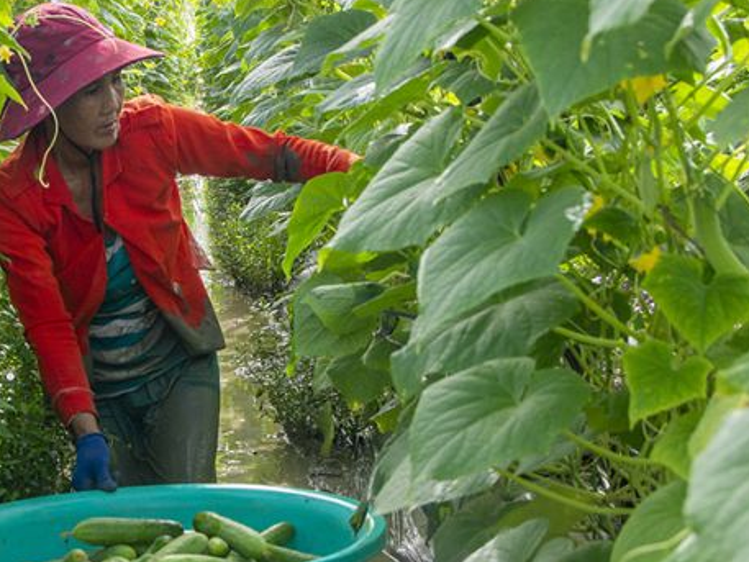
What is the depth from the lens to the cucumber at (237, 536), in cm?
291.6
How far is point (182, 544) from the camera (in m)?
2.855
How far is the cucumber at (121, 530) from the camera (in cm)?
300.4
